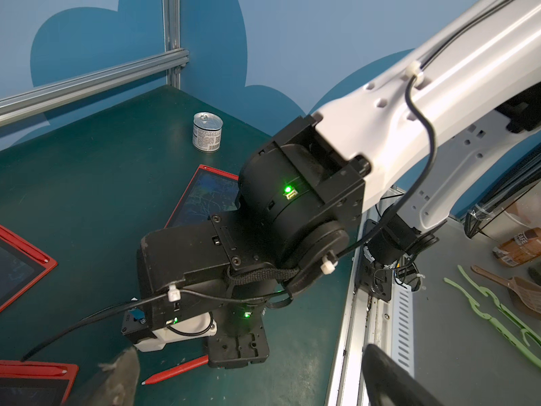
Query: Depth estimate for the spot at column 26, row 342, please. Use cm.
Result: 24
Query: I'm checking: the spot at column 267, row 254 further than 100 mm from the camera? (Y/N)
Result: Y.
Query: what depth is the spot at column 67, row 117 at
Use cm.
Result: 50
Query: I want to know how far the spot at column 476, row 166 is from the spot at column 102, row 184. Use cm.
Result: 59
